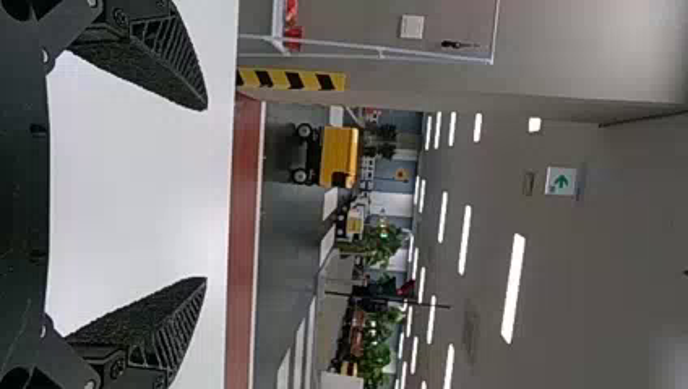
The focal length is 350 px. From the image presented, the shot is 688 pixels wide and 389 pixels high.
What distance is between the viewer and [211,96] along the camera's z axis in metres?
0.525

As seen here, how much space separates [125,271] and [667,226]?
104.11 inches

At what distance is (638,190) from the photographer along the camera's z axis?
2241 mm

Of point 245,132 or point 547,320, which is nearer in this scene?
point 245,132

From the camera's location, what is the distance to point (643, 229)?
2173mm

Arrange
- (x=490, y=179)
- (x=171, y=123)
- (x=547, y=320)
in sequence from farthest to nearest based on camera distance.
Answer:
(x=490, y=179) > (x=547, y=320) > (x=171, y=123)

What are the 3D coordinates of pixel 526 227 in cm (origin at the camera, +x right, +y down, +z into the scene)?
(202.5, 38.6, 388.5)

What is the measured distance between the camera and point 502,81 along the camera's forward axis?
196.9 centimetres

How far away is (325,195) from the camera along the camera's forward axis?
22.320 feet

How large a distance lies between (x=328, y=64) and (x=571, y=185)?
221.7 centimetres

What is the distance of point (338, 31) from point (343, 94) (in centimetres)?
41.5

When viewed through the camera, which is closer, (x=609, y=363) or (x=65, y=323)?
(x=65, y=323)

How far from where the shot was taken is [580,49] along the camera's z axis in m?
1.908

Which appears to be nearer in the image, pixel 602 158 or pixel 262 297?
pixel 602 158

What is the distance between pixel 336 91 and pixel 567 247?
242.2 centimetres

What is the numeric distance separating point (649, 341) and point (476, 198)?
415.1 cm

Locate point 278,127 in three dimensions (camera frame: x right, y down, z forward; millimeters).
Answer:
(-669, -670, 3572)

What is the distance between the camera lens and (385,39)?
2.034m

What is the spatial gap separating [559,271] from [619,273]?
30.49 inches

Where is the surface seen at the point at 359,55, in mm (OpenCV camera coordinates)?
(84, -757, 1931)

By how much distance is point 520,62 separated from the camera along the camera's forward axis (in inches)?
76.72

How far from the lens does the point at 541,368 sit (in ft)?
10.790

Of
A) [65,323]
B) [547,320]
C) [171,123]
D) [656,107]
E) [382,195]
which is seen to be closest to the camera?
[65,323]
